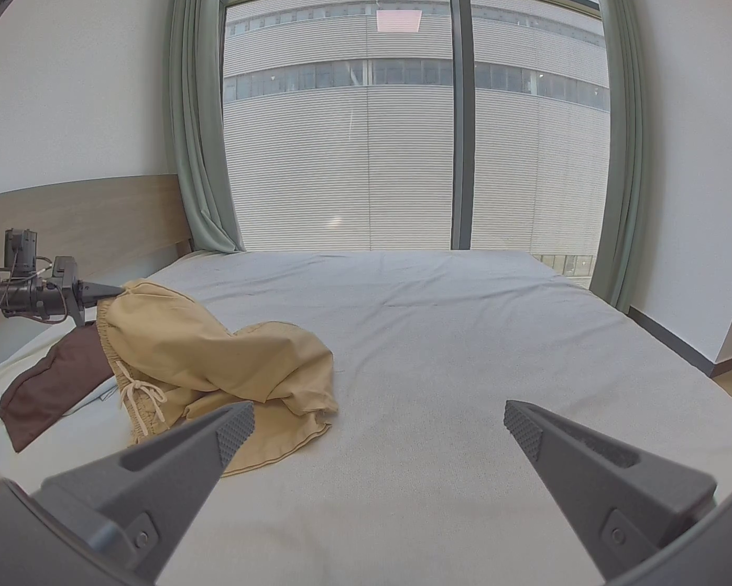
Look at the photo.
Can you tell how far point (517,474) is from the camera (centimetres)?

30.1 centimetres

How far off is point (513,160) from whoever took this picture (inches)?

49.3 inches

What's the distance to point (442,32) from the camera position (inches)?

42.9 inches

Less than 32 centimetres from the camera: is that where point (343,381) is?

No

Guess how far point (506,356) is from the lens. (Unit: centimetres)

54.8 centimetres

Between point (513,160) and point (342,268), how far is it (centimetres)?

109.6 centimetres

